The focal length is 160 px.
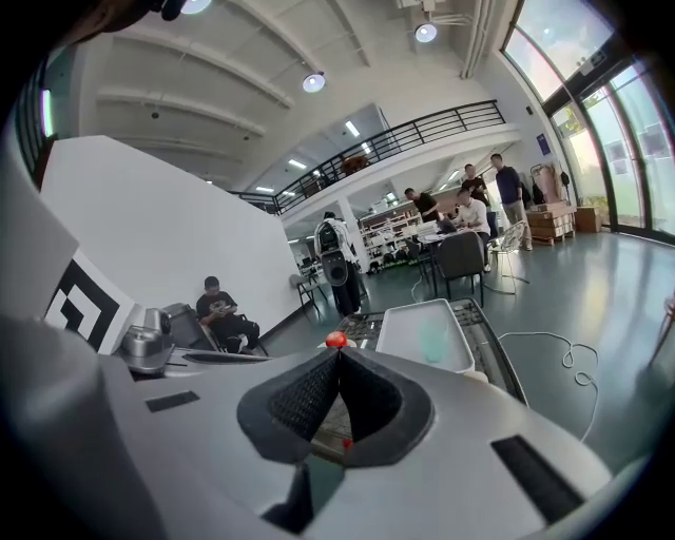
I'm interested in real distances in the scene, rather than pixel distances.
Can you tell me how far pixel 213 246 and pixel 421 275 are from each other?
3.42 m

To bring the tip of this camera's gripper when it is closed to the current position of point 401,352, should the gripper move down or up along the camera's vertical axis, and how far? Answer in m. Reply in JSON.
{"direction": "down", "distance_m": 0.200}

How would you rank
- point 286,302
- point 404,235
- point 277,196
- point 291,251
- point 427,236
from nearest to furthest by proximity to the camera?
point 427,236 < point 286,302 < point 291,251 < point 404,235 < point 277,196

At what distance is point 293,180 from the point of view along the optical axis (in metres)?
4.99

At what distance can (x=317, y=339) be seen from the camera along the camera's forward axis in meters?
1.99

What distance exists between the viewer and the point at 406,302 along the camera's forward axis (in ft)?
6.87

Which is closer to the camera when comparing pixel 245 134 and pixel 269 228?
pixel 269 228

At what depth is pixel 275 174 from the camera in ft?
15.73

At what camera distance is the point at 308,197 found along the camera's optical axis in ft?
15.05

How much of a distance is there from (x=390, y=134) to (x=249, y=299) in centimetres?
514.1

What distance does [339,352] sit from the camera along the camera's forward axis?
3.73 inches

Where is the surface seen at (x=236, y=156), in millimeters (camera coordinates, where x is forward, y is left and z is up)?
(4100, 3376, 3750)

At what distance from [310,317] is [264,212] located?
222.9cm

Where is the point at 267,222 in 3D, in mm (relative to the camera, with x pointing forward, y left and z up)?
(2916, 1400, 934)

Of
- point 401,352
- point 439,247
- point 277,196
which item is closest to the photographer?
point 401,352

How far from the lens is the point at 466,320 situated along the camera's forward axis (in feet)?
1.50

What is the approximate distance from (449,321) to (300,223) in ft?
16.69

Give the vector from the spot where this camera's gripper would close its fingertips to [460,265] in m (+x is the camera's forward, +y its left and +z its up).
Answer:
(1.128, -1.109, 0.090)

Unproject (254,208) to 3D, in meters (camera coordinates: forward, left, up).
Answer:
(2.695, 1.579, 1.153)

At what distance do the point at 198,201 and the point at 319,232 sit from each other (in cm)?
185.2

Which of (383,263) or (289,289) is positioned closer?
(289,289)

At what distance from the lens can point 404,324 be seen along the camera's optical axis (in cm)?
56.2

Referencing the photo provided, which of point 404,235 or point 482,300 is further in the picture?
point 404,235

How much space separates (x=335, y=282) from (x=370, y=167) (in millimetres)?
3445

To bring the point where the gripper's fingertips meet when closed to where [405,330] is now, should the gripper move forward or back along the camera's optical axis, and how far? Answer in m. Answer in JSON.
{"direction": "forward", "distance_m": 0.418}

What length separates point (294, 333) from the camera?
234.0cm

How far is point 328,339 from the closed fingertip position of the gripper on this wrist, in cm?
49.2
